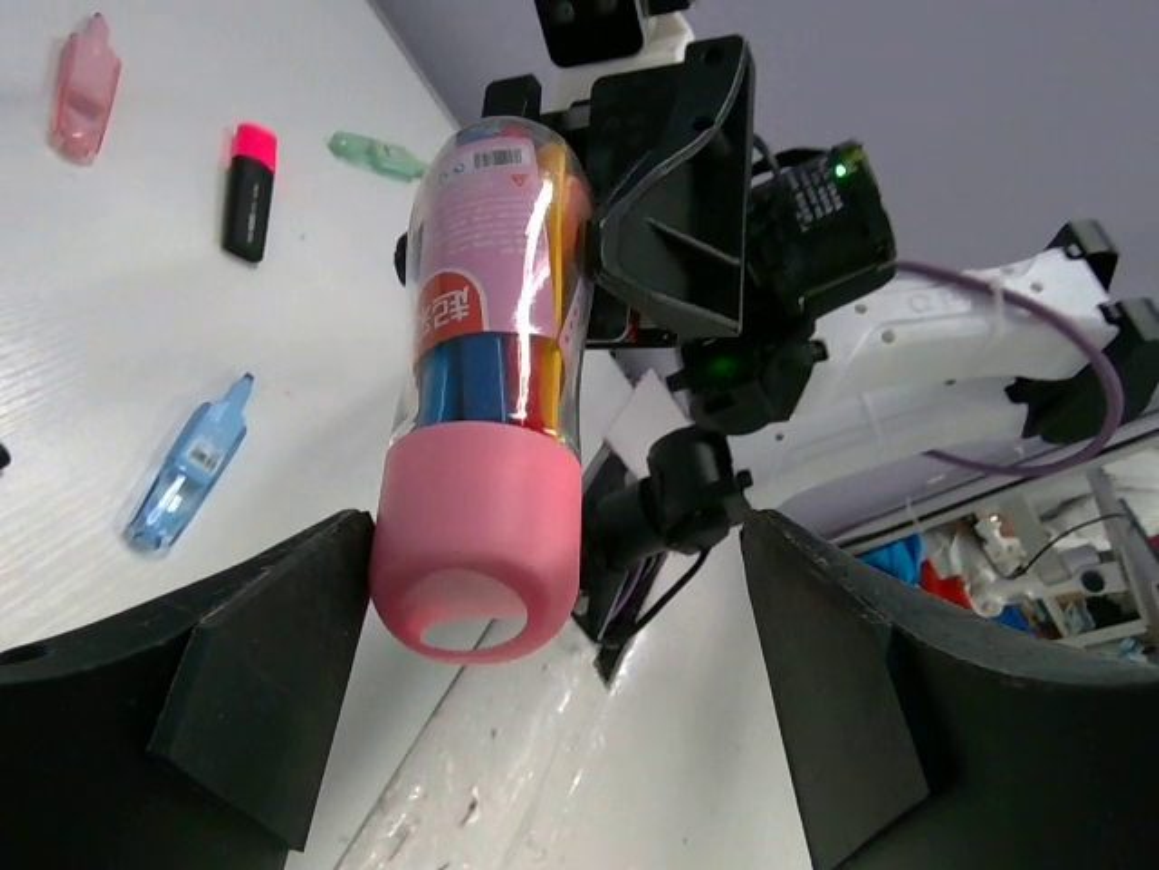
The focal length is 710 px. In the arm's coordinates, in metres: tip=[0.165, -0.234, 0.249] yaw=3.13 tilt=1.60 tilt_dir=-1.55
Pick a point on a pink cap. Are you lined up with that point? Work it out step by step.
Pink cap: pixel (477, 535)
Spot straight below the gripper: (81, 765)
Gap right in the image ~ -0.022 m (measured in the arm's xy plane; from this camera angle, the point appears right of the landing spot)
Gap up in the image ~ -0.015 m (measured in the arm's xy plane; from this camera angle, the point appears above the landing spot)
Image right, in the arm's axes = (cos(yaw), sin(yaw)) = (cos(3.13), sin(3.13)) = (-1.000, 0.012)
Image up, in the arm's axes = (-sin(yaw), cos(yaw)) = (-0.012, -1.000)
Move = gap right * image right + gap up * image up = -0.022 * (-1.000, 0.012) + (-0.015) * (-0.012, -1.000) = (0.022, 0.015) m
New position = tip + move = (0.165, -0.234) + (0.022, 0.015) = (0.187, -0.219) m
Distance to move = sqrt(0.022**2 + 0.015**2) = 0.027 m
Lined up (within 0.02 m)? 0.027 >= 0.02, so no
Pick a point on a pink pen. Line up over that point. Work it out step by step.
Pink pen: pixel (91, 67)
Spot straight below the gripper: (81, 765)
Gap right in the image ~ -0.152 m
Gap up in the image ~ 0.331 m
Image right, in the arm's axes = (cos(yaw), sin(yaw)) = (cos(3.13), sin(3.13)) = (-1.000, 0.012)
Image up, in the arm's axes = (-sin(yaw), cos(yaw)) = (-0.012, -1.000)
Move = gap right * image right + gap up * image up = -0.152 * (-1.000, 0.012) + 0.331 * (-0.012, -1.000) = (0.148, -0.333) m
New position = tip + move = (0.165, -0.234) + (0.148, -0.333) = (0.313, -0.567) m
Distance to move = sqrt(0.148**2 + (-0.333)**2) = 0.364 m
Lined up to begin with (within 0.02 m)? 0.364 >= 0.02, so no
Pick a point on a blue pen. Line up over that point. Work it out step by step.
Blue pen: pixel (200, 457)
Spot straight below the gripper: (81, 765)
Gap right in the image ~ -0.012 m (measured in the arm's xy plane; from this camera angle, the point appears right of the landing spot)
Gap up in the image ~ 0.139 m
Image right, in the arm's axes = (cos(yaw), sin(yaw)) = (cos(3.13), sin(3.13)) = (-1.000, 0.012)
Image up, in the arm's axes = (-sin(yaw), cos(yaw)) = (-0.012, -1.000)
Move = gap right * image right + gap up * image up = -0.012 * (-1.000, 0.012) + 0.139 * (-0.012, -1.000) = (0.010, -0.139) m
New position = tip + move = (0.165, -0.234) + (0.010, -0.139) = (0.175, -0.373) m
Distance to move = sqrt(0.010**2 + (-0.139)**2) = 0.139 m
Lined up to begin with (within 0.02 m)? 0.139 >= 0.02, so no
